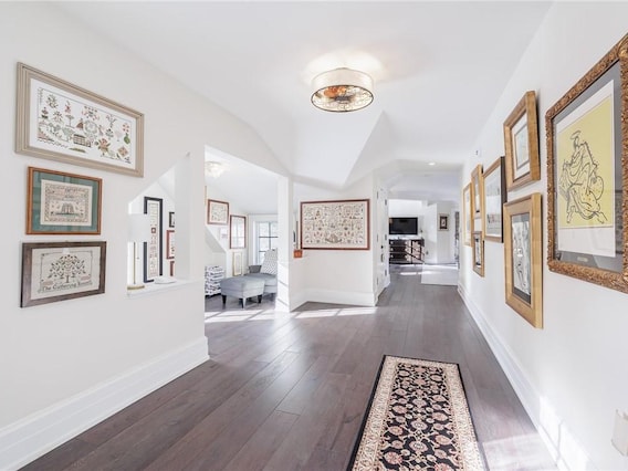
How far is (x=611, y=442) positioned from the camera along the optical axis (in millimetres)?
1133

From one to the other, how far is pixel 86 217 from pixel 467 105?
10.6 feet

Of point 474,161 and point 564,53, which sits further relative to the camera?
point 474,161

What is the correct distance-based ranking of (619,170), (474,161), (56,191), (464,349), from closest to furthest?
(619,170) → (56,191) → (464,349) → (474,161)

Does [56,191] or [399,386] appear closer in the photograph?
[56,191]

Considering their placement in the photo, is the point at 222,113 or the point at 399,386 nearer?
the point at 399,386

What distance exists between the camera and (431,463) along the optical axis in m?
1.56

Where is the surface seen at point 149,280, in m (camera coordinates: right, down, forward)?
(-2.85, 0.78, 5.61)

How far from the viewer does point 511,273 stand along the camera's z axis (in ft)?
7.58

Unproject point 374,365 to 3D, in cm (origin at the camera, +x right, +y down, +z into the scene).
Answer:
(54, 115, 276)

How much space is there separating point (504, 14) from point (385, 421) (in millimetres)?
2476

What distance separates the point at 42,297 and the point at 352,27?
232cm

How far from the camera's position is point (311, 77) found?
2.47m

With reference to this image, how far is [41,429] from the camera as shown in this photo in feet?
5.72

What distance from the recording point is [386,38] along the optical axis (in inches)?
77.0

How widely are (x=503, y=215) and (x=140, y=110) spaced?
2.89 m

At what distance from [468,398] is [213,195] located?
18.9 feet

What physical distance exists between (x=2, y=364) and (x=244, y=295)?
11.2 feet

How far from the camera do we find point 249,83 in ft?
8.58

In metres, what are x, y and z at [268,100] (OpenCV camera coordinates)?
(-0.42, -1.25, 2.92)

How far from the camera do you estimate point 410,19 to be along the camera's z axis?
1.78m

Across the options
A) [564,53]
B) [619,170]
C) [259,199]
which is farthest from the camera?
[259,199]

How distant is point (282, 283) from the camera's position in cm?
484
